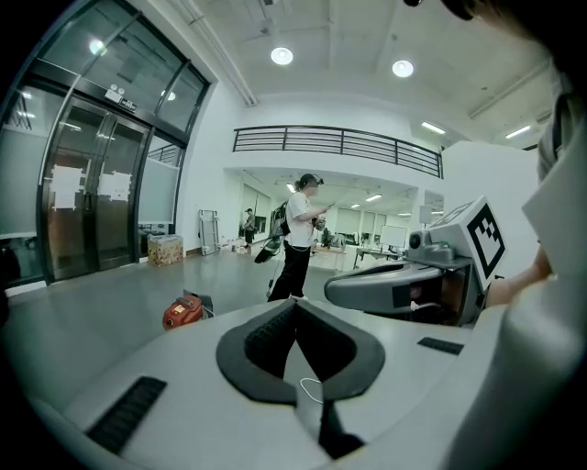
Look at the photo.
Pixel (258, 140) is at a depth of 3.5 m.
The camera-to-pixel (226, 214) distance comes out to 4.1 m.
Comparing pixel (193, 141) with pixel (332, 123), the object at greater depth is pixel (332, 123).
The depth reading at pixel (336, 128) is 3.1 m.
